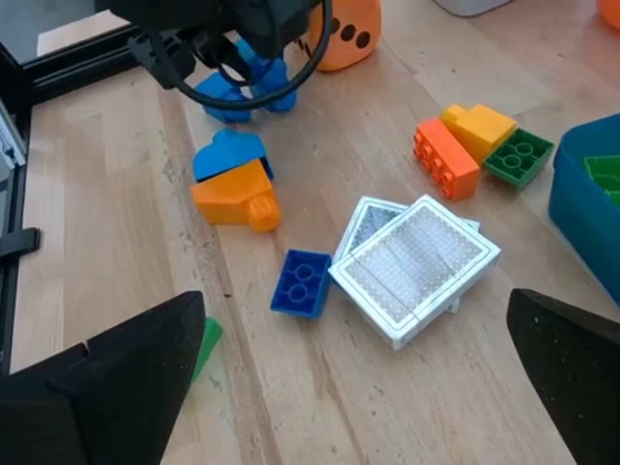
Need depth of pixel (456, 407) from the camera. I need it in cm. Return JSON.
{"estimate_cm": 24.9}
From the camera, how far is pixel (377, 264) (cm)? Return JSON.
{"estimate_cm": 27.1}
Compare pixel (260, 395) with pixel (473, 200): which one is closer to the camera? Return JSON.
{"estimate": "pixel (260, 395)"}
Which is more close to camera, pixel (459, 168) or pixel (466, 424)? Return JSON.
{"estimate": "pixel (466, 424)"}
Distance, pixel (459, 168) to pixel (234, 368) (cm)? Return JSON.
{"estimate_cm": 21.8}
